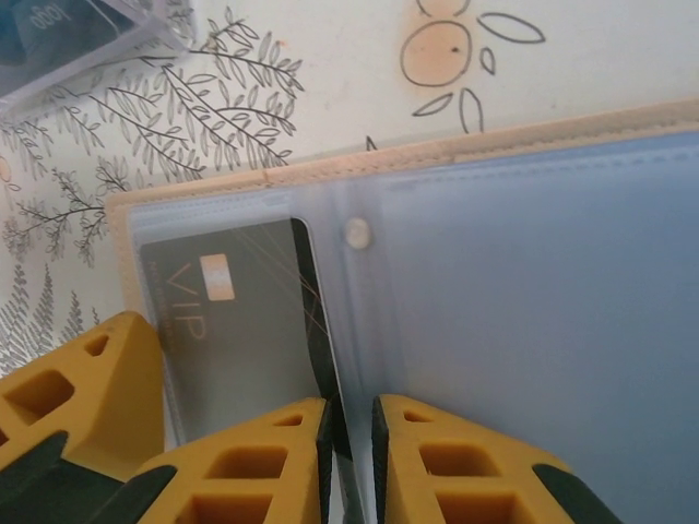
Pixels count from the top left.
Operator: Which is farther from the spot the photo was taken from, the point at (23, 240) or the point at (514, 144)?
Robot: The point at (23, 240).
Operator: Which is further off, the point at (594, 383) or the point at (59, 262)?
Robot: The point at (59, 262).
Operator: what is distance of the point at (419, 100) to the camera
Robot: 7.9cm.
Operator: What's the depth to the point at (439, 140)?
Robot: 7.8cm.
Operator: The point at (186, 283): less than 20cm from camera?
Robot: Yes.
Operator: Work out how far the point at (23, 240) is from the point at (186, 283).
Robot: 10.5cm.
